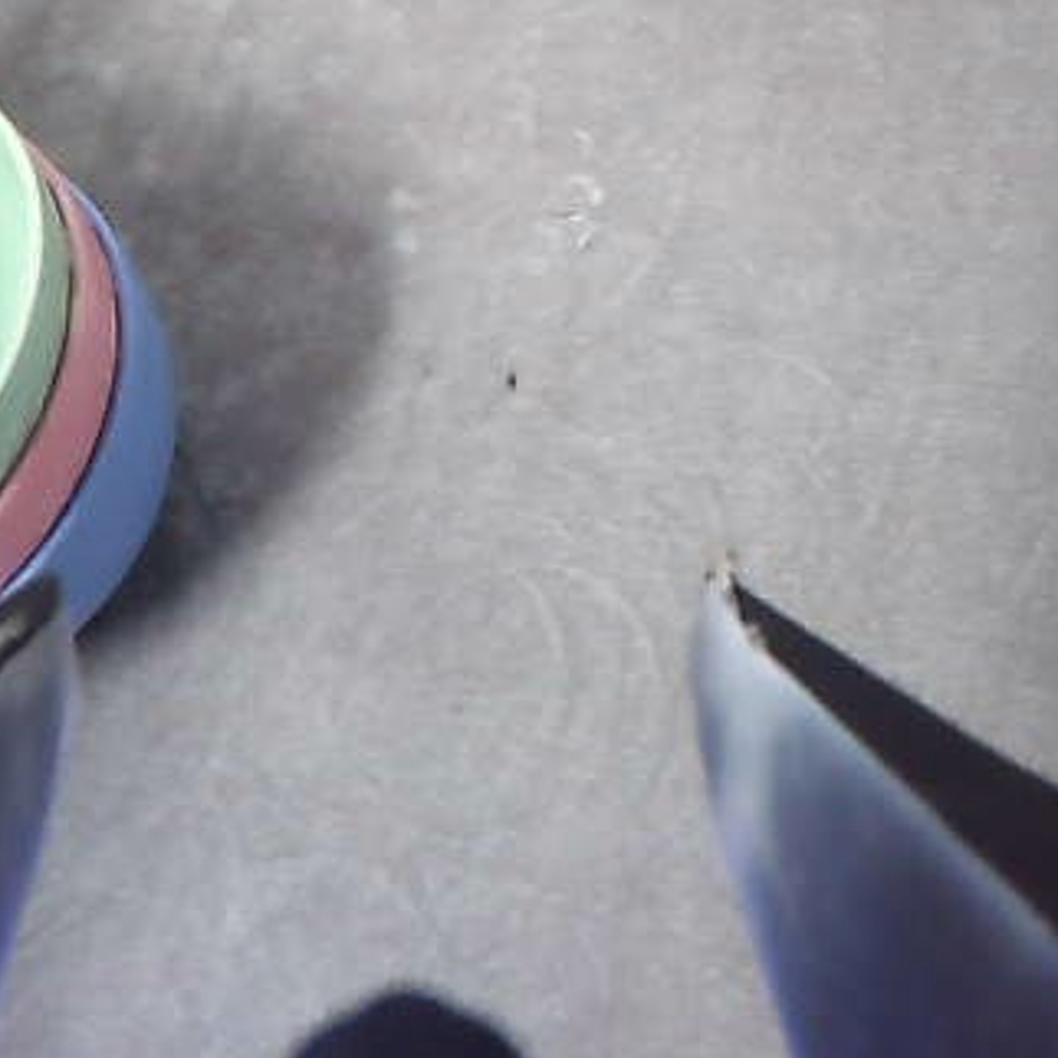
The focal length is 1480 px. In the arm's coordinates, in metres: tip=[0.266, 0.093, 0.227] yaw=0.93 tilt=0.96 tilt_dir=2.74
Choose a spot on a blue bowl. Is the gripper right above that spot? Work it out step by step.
Blue bowl: pixel (90, 547)
Spot straight below the gripper: (706, 969)
Offset right in the image: about -0.116 m
Offset up in the image: about 0.081 m
Image right, in the arm's axes = (cos(yaw), sin(yaw)) = (cos(0.93), sin(0.93)) = (0.598, 0.802)
Image up, in the arm's axes = (-sin(yaw), cos(yaw)) = (-0.802, 0.598)
Move = offset right * image right + offset up * image up = -0.116 * (0.598, 0.802) + 0.081 * (-0.802, 0.598) = (-0.134, -0.045) m
Goal = tip + move = (0.266, 0.093) + (-0.134, -0.045) = (0.132, 0.048) m
Length of the move = sqrt((-0.134)^2 + (-0.045)^2) = 0.141 m
Lined up (within 0.02 m)? 0.141 >= 0.02, so no
